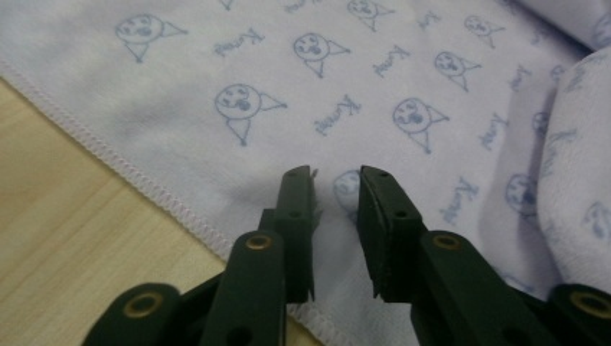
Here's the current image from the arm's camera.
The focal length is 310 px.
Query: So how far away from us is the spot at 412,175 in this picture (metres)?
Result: 0.14 metres
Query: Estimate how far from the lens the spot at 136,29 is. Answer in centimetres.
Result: 14 centimetres
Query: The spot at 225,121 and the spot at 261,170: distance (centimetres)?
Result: 3 centimetres
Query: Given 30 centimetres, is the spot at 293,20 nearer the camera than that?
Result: yes
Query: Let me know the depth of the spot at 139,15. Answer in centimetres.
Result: 15 centimetres
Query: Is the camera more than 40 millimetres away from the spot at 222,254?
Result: yes
